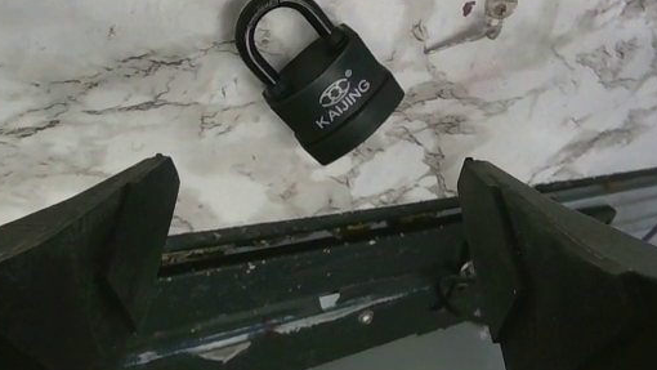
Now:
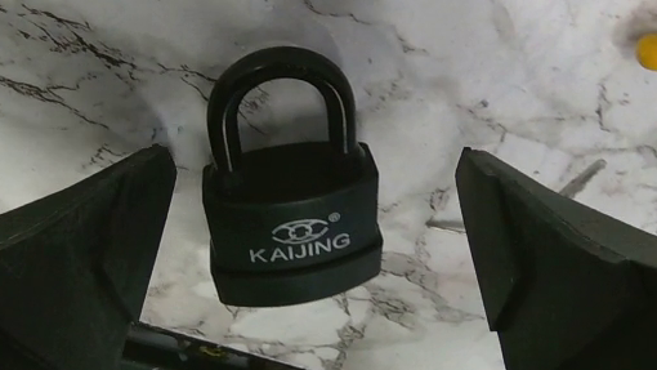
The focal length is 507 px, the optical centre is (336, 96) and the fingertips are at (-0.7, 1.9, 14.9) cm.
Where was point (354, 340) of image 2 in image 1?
[440, 162]
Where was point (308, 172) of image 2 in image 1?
[318, 57]
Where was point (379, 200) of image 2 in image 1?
[375, 51]
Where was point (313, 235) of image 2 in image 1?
[344, 90]
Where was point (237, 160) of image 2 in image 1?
[276, 76]
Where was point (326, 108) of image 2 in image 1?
[303, 16]
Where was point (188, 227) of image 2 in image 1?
[280, 139]
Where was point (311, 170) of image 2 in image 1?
[319, 55]
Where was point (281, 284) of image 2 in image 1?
[347, 131]
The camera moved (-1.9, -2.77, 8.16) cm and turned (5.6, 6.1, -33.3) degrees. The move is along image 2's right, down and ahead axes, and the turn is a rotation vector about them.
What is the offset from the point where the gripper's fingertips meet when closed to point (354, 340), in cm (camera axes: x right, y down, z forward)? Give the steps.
In image 1: (440, 162)
Lens distortion: small
Without the rotation = (440, 162) rotated by (-5.6, -6.1, 33.3) degrees = (322, 241)
Disparity in y = 241 - 340 = -99 px
Pixels from centre = 241 - 96 = 145 px
Depth = (focal length * move down - pixels from centre * move ahead) / disparity = (507 * (-2.77) - 145 * 8.16) / (-99) = (-1404.39 - 1183.2) / (-99) = -2587.59 / (-99) = 26.1 cm
Right of the camera = (x - centre x) * depth / focal length = (354 - 336) * 26.1 / 507 = 0.9 cm
Down from the camera = (y - centre y) * depth / focal length = (340 - 96) * 26.1 / 507 = 12.6 cm
Offset = (right, down, depth) - fingertips = (0.9, 12.6, 26.1) - (-0.7, 1.9, 14.9) = (1.6, 10.7, 11.2) cm
Between the fingers? no
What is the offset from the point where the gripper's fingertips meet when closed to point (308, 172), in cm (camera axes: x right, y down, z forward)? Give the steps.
In image 1: (318, 57)
Lens distortion: small
Without the rotation = (318, 57) rotated by (-5.6, -6.1, 33.3) degrees = (277, 85)
Disparity in y = 85 - 172 = -87 px
Pixels from centre = 85 - 96 = -11 px
Depth = (focal length * move down - pixels from centre * move ahead) / disparity = (507 * (-2.77) - (-11) * 8.16) / (-87) = (-1404.39 - (-89.76)) / (-87) = -1314.63 / (-87) = 15.1 cm
Right of the camera = (x - centre x) * depth / focal length = (308 - 336) * 15.1 / 507 = -0.8 cm
Down from the camera = (y - centre y) * depth / focal length = (172 - 96) * 15.1 / 507 = 2.3 cm
Offset = (right, down, depth) - fingertips = (-0.8, 2.3, 15.1) - (-0.7, 1.9, 14.9) = (-0.1, 0.4, 0.2) cm
Between the fingers? yes
